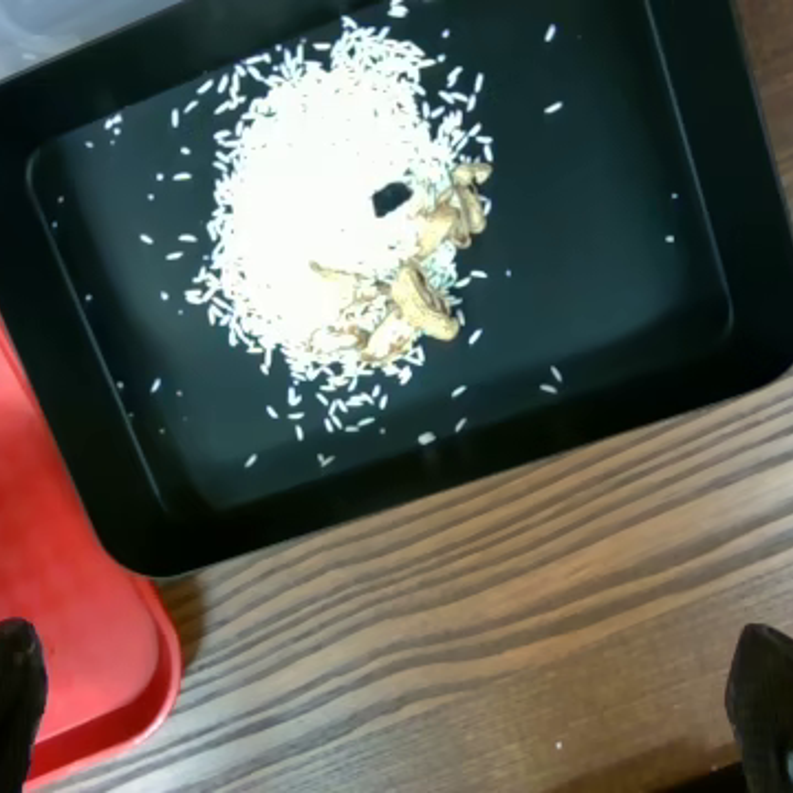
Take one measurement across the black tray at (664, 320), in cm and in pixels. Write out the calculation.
Real size: about 27.0 cm
Edges: (14, 341), (757, 103)
Apparent size = sqrt((757 - 14)^2 + (341 - 103)^2) = 780 px
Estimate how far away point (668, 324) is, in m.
0.279
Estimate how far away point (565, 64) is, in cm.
26.4
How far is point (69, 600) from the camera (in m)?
0.318
